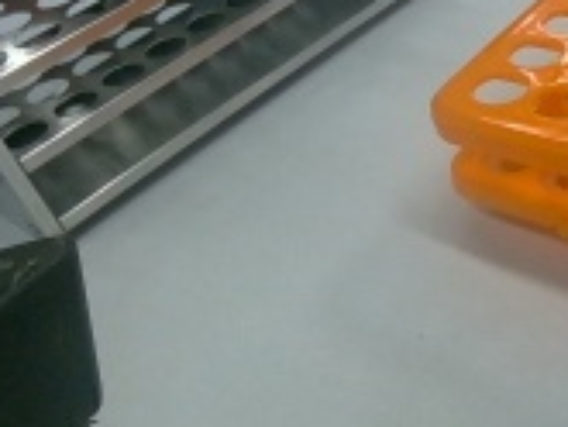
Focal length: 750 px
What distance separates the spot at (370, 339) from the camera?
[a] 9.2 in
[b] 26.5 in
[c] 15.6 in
a
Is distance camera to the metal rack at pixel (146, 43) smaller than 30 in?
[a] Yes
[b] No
a
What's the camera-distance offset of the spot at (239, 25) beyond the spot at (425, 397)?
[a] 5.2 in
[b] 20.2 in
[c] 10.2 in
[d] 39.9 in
a
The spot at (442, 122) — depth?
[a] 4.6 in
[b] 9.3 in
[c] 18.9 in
b
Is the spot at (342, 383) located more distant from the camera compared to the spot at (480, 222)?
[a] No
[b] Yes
a
